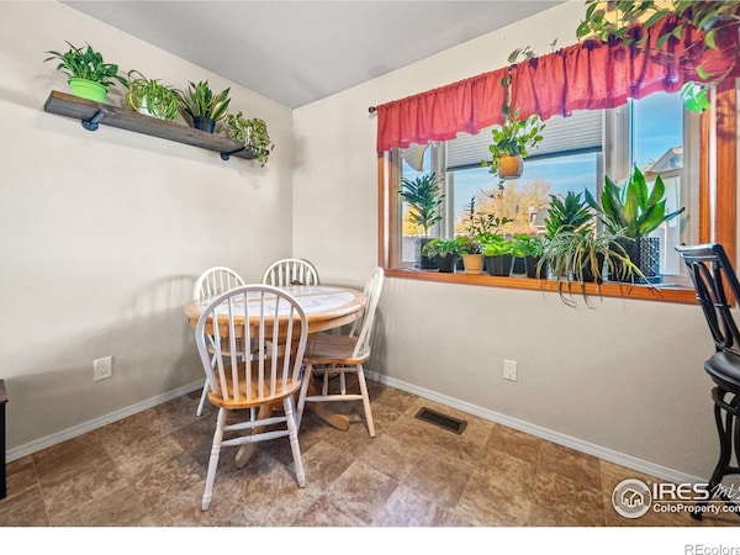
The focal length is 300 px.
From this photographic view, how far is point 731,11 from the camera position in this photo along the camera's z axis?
103 cm

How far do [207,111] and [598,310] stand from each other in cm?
269

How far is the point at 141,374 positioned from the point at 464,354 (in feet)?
7.09

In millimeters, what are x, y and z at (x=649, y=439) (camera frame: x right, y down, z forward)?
(1345, 781, 1470)

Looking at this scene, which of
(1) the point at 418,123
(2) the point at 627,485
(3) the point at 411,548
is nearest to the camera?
(3) the point at 411,548

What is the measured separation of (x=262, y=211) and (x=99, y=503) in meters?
2.09

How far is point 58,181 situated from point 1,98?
0.41 metres

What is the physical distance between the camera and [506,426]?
1.87 meters

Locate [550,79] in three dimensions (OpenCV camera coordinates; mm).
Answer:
(974, -1068, 1643)

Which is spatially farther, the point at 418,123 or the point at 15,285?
the point at 418,123

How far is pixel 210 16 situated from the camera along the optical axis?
68.8 inches

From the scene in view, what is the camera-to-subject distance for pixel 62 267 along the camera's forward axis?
167 centimetres

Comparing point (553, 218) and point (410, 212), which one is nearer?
point (553, 218)

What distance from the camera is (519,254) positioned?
70.1 inches

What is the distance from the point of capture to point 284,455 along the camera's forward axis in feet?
5.21

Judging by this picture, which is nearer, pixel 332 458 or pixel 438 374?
pixel 332 458

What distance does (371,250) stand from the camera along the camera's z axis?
2465 millimetres

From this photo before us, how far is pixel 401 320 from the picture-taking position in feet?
7.62

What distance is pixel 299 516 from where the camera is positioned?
48.5 inches

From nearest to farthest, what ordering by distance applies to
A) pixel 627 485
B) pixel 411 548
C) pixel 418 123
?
pixel 411 548 → pixel 627 485 → pixel 418 123

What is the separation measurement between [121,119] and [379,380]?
7.81 feet

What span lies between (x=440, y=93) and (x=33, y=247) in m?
2.51

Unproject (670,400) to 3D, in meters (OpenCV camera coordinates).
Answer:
(1.39, 0.57, 1.42)
